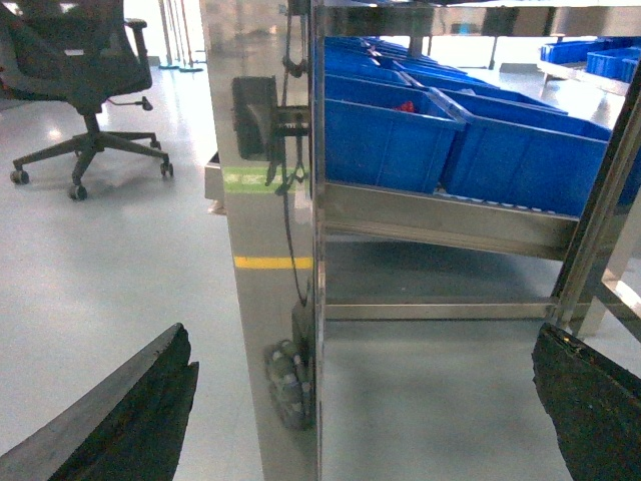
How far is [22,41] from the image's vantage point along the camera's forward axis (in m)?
1.373

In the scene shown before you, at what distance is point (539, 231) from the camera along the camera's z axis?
86.6cm

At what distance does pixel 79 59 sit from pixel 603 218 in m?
1.651

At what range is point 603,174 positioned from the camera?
756 millimetres

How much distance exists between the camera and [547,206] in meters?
0.905

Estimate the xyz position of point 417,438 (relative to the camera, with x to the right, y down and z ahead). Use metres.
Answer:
(0.158, 0.335, 0.703)

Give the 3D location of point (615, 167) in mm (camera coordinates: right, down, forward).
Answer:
(529, -148, 732)

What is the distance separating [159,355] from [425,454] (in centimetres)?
70.9

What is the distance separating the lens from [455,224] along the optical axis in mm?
859

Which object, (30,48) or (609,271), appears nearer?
(609,271)

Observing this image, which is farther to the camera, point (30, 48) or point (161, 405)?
point (30, 48)

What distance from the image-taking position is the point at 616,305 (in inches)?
29.05

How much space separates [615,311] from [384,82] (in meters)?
0.981

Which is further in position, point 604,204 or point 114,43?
point 114,43

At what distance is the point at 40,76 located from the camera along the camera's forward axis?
4.701 feet

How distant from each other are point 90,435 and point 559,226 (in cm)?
96.0

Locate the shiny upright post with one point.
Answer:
(271,252)

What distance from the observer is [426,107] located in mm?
1021
